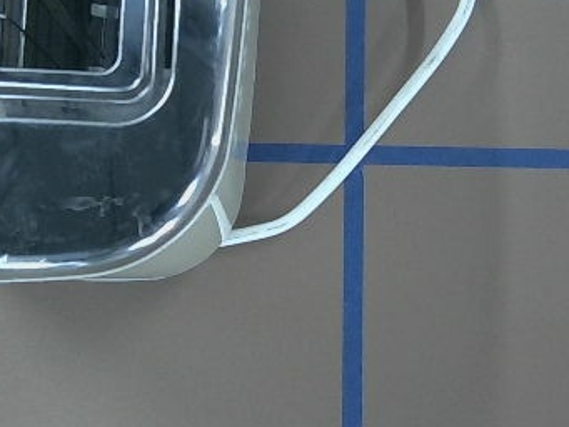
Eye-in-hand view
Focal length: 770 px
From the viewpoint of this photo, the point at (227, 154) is 22.3 centimeters away.
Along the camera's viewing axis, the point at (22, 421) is 38.8 centimeters out.
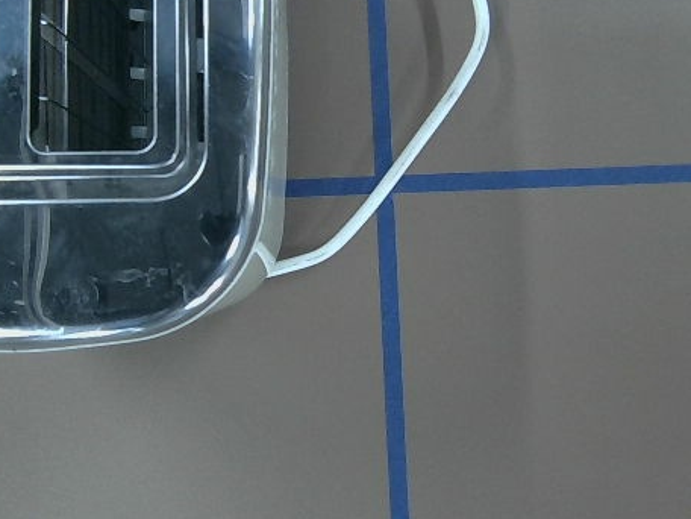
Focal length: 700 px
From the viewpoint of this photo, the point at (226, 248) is 21.0 centimeters away.
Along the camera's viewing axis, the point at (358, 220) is 38.9 centimeters out.
